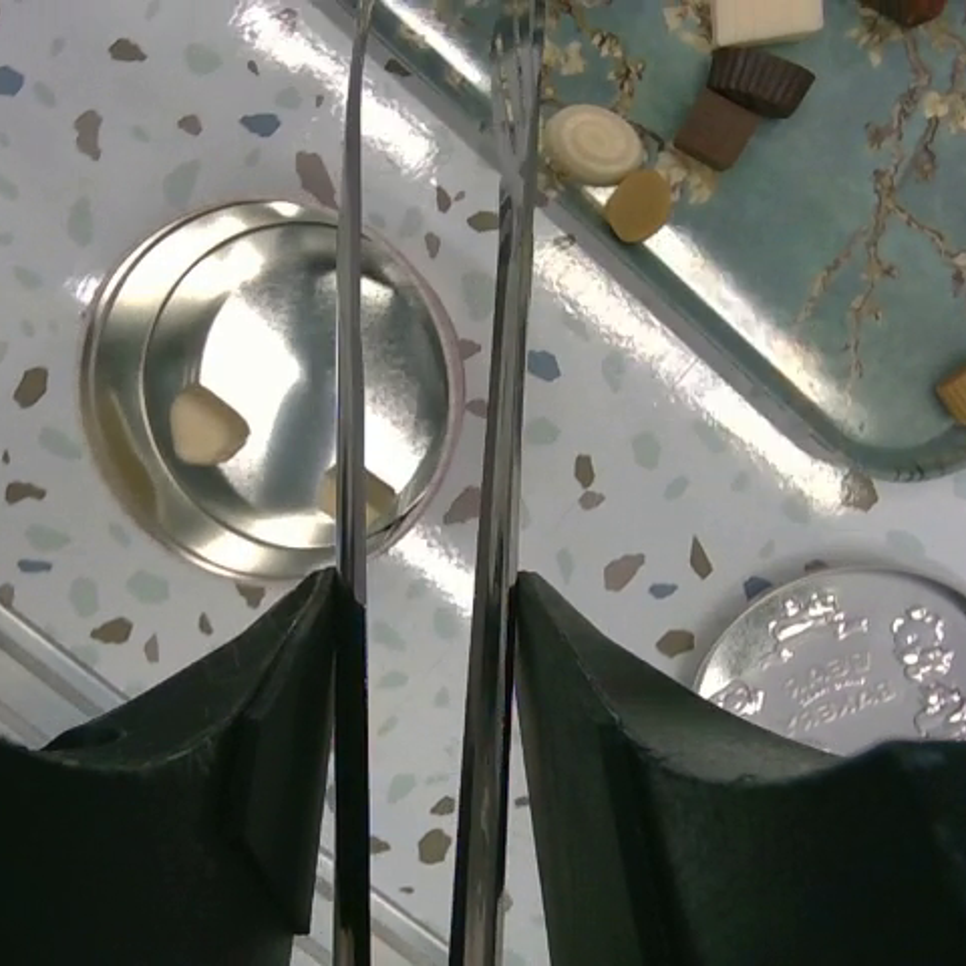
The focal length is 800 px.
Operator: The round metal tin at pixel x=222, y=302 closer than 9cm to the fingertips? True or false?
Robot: false
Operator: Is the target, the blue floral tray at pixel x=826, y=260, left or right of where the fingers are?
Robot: right
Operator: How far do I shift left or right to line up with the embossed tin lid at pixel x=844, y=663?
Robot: right 18cm
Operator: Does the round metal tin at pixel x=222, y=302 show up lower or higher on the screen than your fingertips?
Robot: higher
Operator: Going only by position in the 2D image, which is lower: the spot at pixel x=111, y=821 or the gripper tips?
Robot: the spot at pixel x=111, y=821
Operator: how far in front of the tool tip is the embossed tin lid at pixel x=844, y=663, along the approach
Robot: about 8cm
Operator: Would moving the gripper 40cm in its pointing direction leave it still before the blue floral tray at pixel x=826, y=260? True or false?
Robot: false
